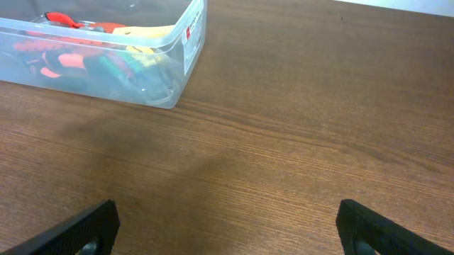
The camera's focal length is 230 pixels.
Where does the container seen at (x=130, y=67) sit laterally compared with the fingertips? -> 9.5 cm to the left
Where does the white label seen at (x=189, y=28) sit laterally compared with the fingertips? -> 3.9 cm to the left
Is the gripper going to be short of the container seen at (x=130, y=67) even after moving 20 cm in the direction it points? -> No
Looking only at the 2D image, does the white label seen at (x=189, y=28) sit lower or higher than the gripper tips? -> Higher
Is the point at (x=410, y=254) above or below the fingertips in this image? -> Below
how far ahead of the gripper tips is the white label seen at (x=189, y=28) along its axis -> ~19.2 cm
